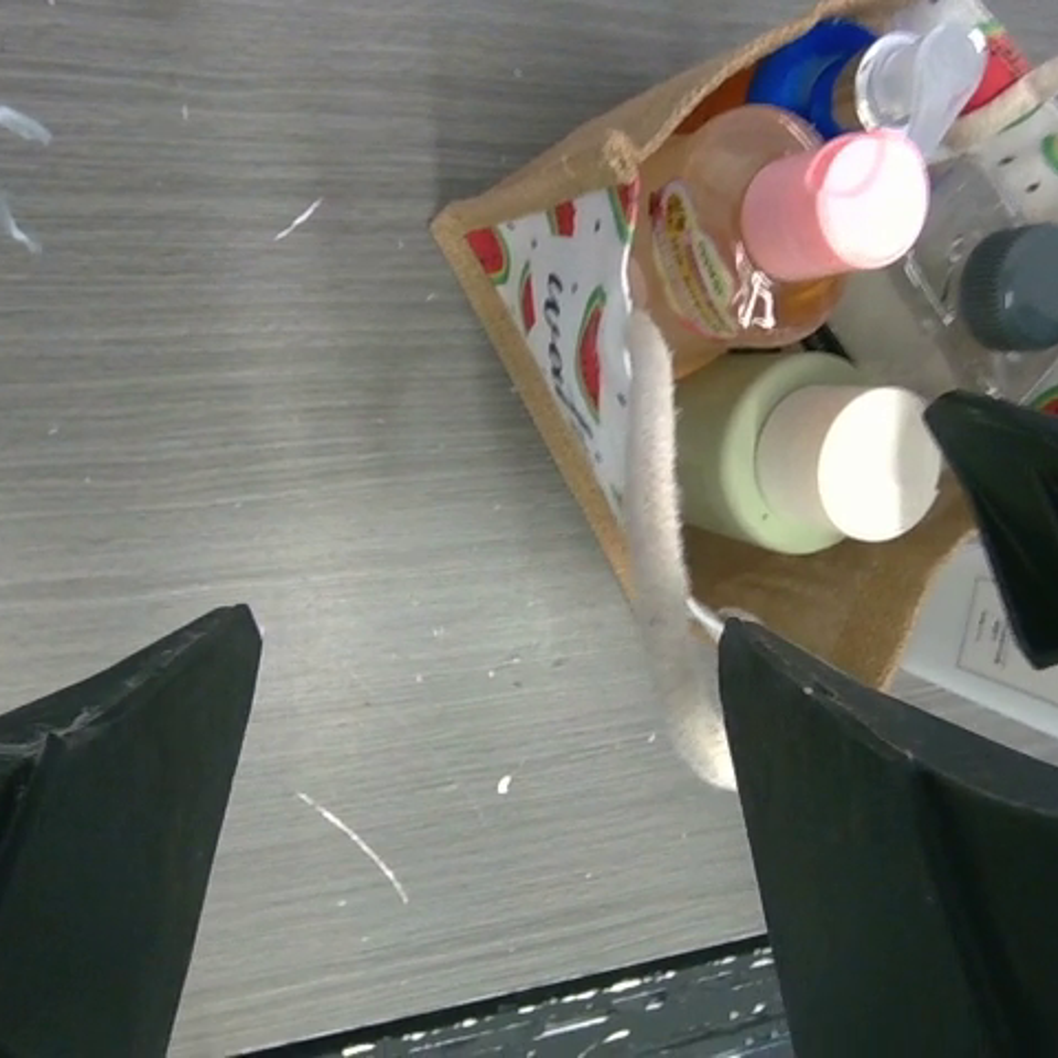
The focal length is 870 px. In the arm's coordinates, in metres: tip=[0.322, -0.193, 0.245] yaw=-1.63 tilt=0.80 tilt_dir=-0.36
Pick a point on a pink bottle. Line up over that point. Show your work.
Pink bottle: at (765, 210)
Going straight down, the gripper lands at: (329, 504)
Offset right in the picture ≈ 0.080 m
Offset up in the picture ≈ 0.086 m
Picture right, in the arm's axes = (cos(yaw), sin(yaw)) = (cos(-1.63), sin(-1.63)) = (-0.059, -0.998)
Picture up, in the arm's axes = (-sin(yaw), cos(yaw)) = (0.998, -0.059)
Move = offset right * picture right + offset up * picture up = 0.080 * (-0.059, -0.998) + 0.086 * (0.998, -0.059) = (0.081, -0.085) m
Goal = tip + move = (0.322, -0.193) + (0.081, -0.085) = (0.403, -0.278) m
Distance to move = sqrt(0.081^2 + (-0.085)^2) = 0.117 m
Already lined up (within 0.02 m)? 0.117 >= 0.02, so no
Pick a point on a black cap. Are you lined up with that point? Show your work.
Black cap: at (1023, 287)
Going straight down, the gripper lands at: (329, 504)
Offset right in the picture ≈ 0.169 m
Offset up in the picture ≈ 0.075 m
Picture right, in the arm's axes = (cos(yaw), sin(yaw)) = (cos(-1.63), sin(-1.63)) = (-0.059, -0.998)
Picture up, in the arm's axes = (-sin(yaw), cos(yaw)) = (0.998, -0.059)
Move = offset right * picture right + offset up * picture up = 0.169 * (-0.059, -0.998) + 0.075 * (0.998, -0.059) = (0.065, -0.173) m
Goal = tip + move = (0.322, -0.193) + (0.065, -0.173) = (0.387, -0.366) m
Distance to move = sqrt(0.065^2 + (-0.173)^2) = 0.185 m
Lined up (within 0.02 m)? 0.185 >= 0.02, so no
